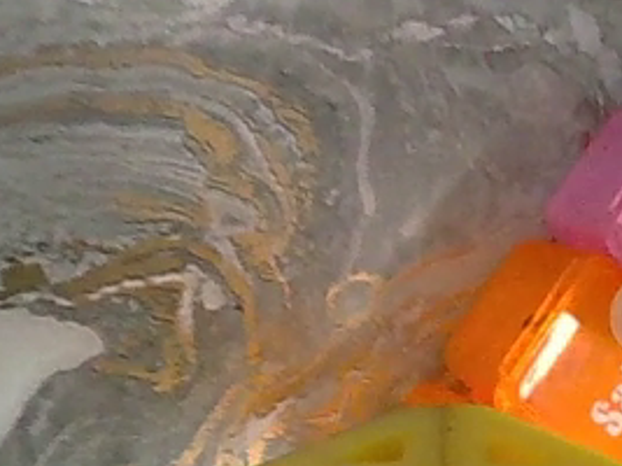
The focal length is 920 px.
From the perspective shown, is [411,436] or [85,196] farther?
[85,196]

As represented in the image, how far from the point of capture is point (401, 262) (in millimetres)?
149

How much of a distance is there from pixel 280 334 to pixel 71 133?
0.141ft

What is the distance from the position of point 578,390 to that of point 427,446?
0.202 ft

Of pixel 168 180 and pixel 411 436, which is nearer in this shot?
pixel 411 436

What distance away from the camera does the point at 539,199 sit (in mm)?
154

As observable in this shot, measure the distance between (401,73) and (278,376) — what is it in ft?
0.166

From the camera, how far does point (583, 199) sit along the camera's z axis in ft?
0.475

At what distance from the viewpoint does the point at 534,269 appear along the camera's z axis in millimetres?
140

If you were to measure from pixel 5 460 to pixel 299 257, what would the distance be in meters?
0.048

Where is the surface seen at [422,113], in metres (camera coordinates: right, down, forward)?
(0.018, -0.019, 0.146)

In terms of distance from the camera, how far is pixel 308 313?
145 mm

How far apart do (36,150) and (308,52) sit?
41mm

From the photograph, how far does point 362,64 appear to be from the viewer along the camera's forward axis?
0.463ft

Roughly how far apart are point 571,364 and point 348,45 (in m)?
0.059

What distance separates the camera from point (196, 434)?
14.3cm

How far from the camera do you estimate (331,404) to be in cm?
14.8

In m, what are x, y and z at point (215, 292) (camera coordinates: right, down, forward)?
(-0.014, 0.008, 0.140)

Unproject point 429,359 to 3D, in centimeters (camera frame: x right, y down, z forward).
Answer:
(2.0, 2.1, 15.3)

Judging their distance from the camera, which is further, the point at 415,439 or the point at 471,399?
the point at 471,399

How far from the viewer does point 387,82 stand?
5.63 inches
